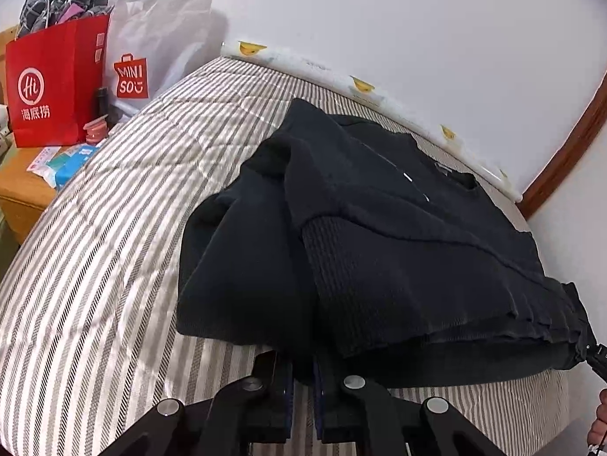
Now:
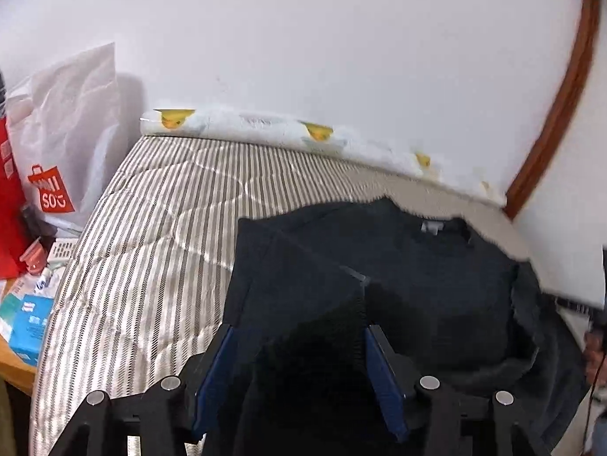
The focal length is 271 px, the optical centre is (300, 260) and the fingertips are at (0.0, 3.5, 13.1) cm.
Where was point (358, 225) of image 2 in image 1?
[379, 136]
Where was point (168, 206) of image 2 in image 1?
[238, 91]
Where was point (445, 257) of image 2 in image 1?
[449, 188]
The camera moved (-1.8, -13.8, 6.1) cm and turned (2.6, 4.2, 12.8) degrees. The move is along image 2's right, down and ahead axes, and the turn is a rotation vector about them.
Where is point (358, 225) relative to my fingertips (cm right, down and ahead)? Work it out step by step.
In image 1: (379, 136)
Lens distortion: too large to triangulate
Estimated depth ~ 29.9 cm
Right of the camera = (x - centre x) * depth / focal length = (358 - 300) * 29.9 / 271 = 6.4 cm
Down from the camera = (y - centre y) * depth / focal length = (225 - 260) * 29.9 / 271 = -3.9 cm
From the fingertips = (right, down, depth) - fingertips = (6.4, -3.9, 29.9) - (0.0, 3.5, 13.1) = (6.4, -7.4, 16.8) cm
Would closing now pinch that exact spot? no
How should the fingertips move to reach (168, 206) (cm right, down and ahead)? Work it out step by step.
In image 1: (238, 91)
Lens distortion: too large to triangulate
Estimated depth ~ 26.1 cm
Right of the camera ~ -14.1 cm
Down from the camera ~ -5.7 cm
From the fingertips = (right, down, depth) - fingertips = (-14.1, -5.7, 26.1) - (0.0, 3.5, 13.1) = (-14.1, -9.2, 13.0) cm
Would closing now pinch that exact spot? no
